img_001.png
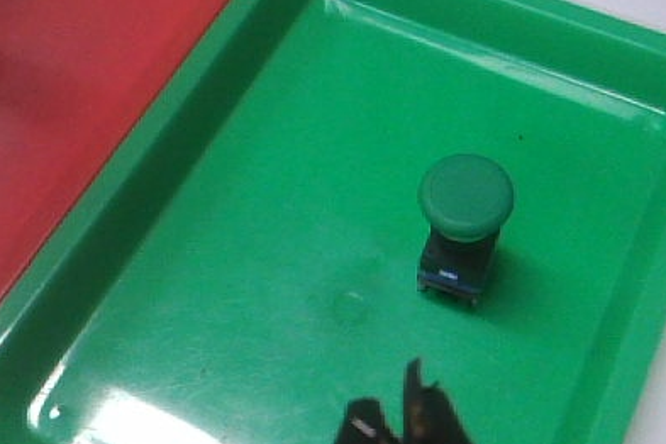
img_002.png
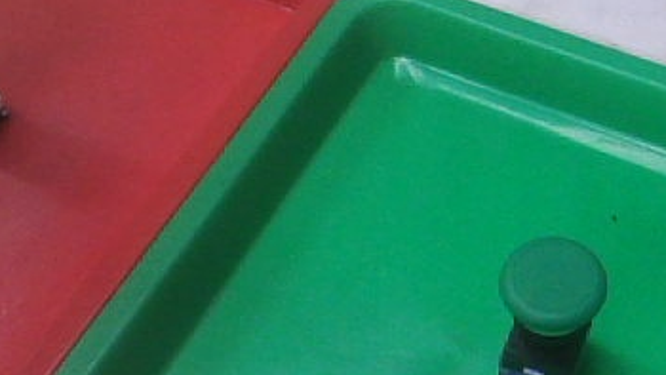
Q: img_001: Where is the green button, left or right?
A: right
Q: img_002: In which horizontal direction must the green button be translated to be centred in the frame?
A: left
